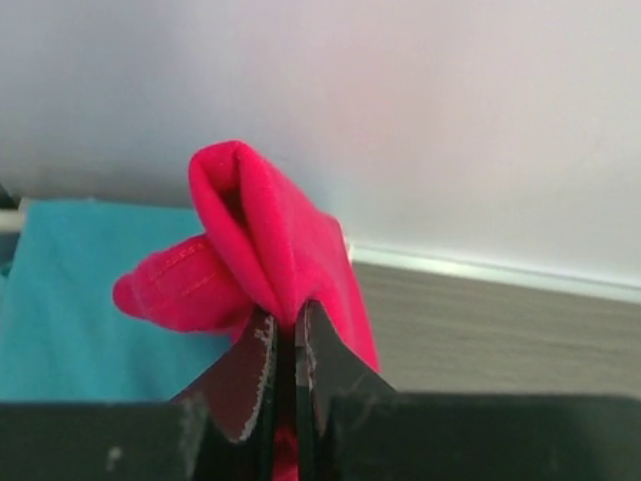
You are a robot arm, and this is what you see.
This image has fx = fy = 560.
Q: Who's farther from the camera here, point x=584, y=304 or point x=598, y=56?
A: point x=584, y=304 B: point x=598, y=56
A: A
Q: Who's farther from the camera here, point x=605, y=155 or point x=387, y=318?
A: point x=605, y=155 B: point x=387, y=318
A: B
Q: Who's farther from the camera here, point x=377, y=36 or point x=140, y=151?
A: point x=140, y=151 B: point x=377, y=36
A: A
Q: What's the distance to point x=431, y=33 from the camera position?
A: 24.1cm B: 12.9cm
A: A
